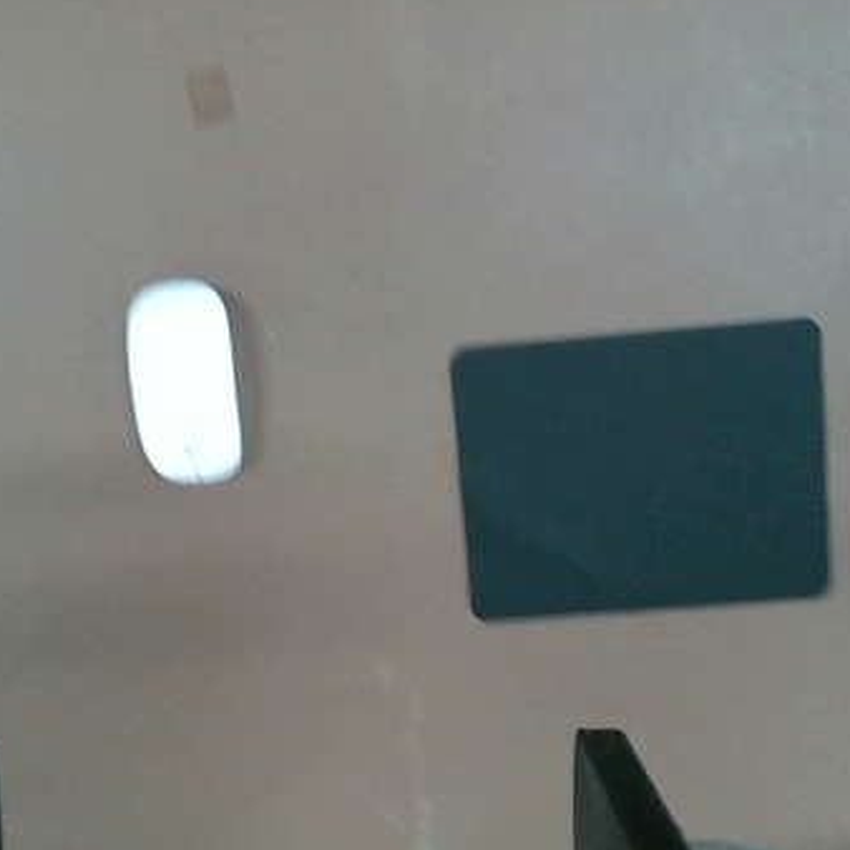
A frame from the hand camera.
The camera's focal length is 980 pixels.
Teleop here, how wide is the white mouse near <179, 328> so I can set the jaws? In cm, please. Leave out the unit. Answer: 6.0
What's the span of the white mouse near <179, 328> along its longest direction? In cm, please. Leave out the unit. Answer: 11.9
